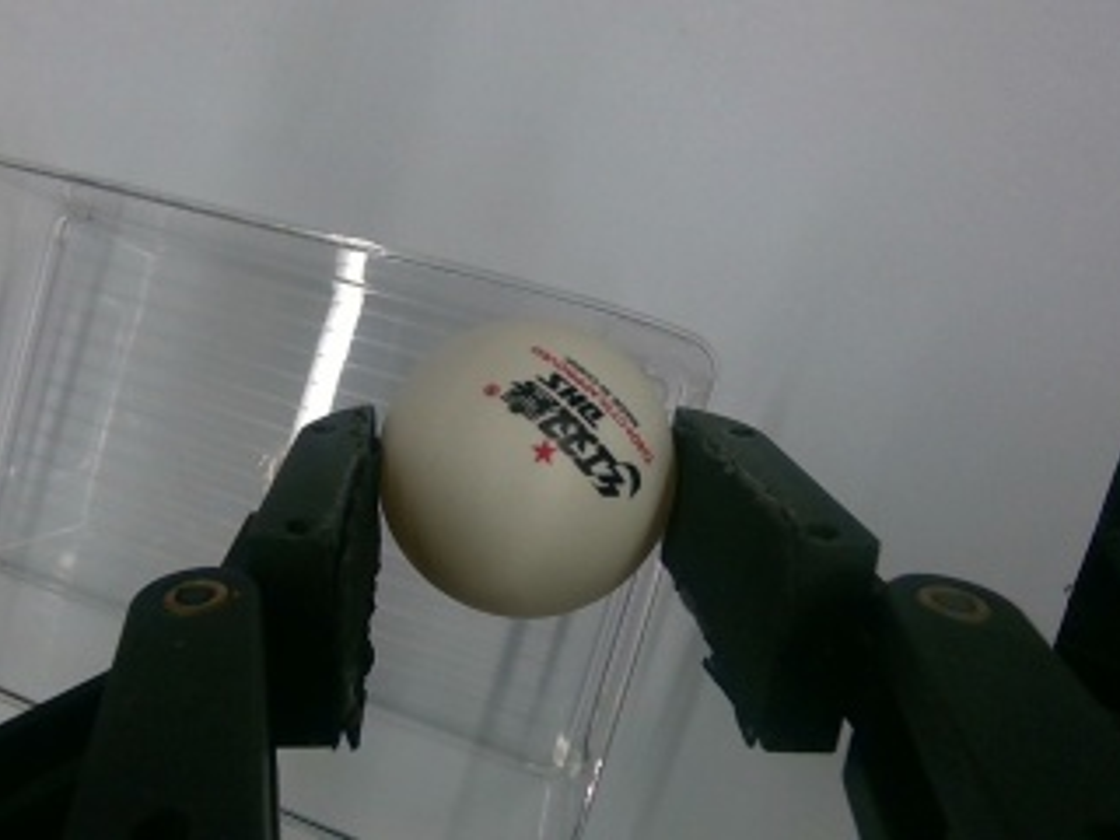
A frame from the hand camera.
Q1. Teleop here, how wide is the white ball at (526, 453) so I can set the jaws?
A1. 0.033 metres.

